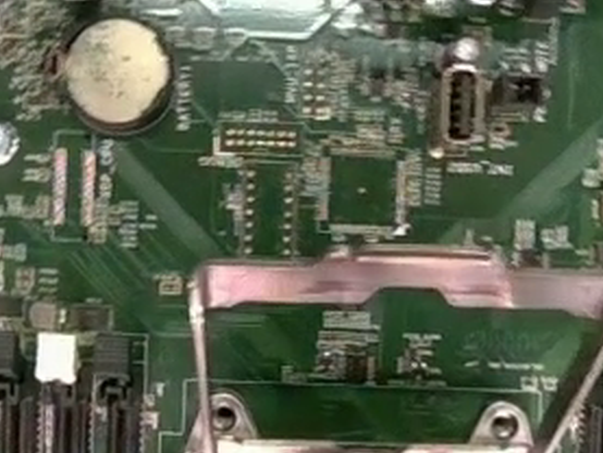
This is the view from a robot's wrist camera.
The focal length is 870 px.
| true distance pixel (595, 369) to pixel (493, 99) | 6 cm |
| pixel (493, 99) distance to camera | 17 cm |
| pixel (416, 366) ↔ pixel (162, 162) distance | 6 cm |
| depth reading for pixel (525, 179) | 17 cm |
| range to pixel (116, 162) | 17 cm |
| pixel (416, 366) distance from viewpoint | 17 cm |
